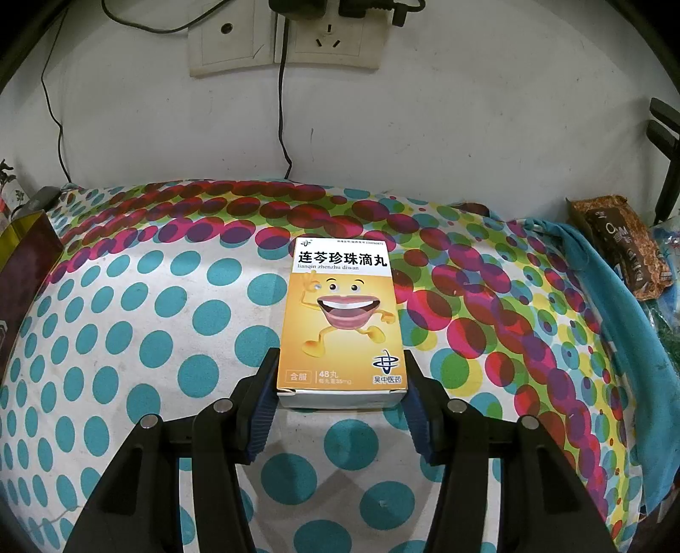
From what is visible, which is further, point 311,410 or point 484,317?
point 484,317

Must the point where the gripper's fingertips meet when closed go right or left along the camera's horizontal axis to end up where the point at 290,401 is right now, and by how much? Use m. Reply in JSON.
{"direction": "left", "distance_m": 0.021}

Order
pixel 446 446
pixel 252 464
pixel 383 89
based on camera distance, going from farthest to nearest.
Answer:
pixel 383 89 > pixel 252 464 > pixel 446 446

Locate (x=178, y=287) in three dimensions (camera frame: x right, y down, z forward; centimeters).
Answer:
(-10.6, -0.1, 15.0)

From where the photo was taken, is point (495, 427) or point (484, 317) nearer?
point (495, 427)

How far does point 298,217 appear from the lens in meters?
0.202

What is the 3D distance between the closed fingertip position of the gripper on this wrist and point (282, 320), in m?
0.040

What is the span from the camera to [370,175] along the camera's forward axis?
23.1 cm

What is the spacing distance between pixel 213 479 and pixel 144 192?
30.7cm

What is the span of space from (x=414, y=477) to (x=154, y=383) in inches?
5.46

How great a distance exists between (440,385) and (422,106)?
0.685 ft

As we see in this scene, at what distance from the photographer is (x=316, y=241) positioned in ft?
0.459

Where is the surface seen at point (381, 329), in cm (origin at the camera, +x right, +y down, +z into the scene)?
(1.8, 1.7, 11.0)

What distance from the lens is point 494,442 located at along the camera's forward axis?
0.062 meters

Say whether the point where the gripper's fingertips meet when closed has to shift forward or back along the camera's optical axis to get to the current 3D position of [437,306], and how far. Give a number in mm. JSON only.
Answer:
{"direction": "forward", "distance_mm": 27}

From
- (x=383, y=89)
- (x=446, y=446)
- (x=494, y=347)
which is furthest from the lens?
(x=383, y=89)

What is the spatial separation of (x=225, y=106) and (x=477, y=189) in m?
0.257

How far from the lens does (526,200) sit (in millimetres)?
221

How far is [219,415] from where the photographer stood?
0.229ft

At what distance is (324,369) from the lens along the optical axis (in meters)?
0.098

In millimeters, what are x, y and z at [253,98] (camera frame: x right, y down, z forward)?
(-75, -167, 176)

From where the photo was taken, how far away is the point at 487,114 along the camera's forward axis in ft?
0.536

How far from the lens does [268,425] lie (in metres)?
0.087

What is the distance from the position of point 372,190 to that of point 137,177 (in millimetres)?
289

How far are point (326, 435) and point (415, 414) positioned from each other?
0.148 feet

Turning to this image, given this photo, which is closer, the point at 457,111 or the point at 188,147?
the point at 457,111

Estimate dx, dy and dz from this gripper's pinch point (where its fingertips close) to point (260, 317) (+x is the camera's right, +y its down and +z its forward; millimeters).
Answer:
(-45, -20, 13)
